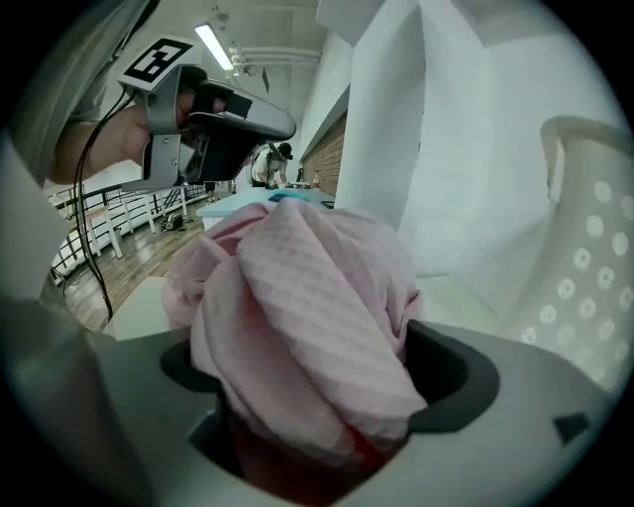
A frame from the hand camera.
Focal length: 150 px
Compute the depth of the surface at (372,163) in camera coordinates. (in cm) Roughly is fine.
Around 29 cm.

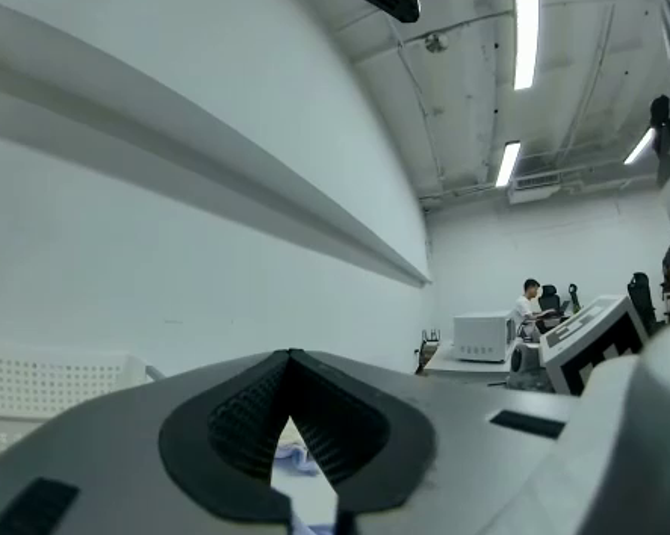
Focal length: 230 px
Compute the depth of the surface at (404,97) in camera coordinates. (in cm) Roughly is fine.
Around 204 cm.

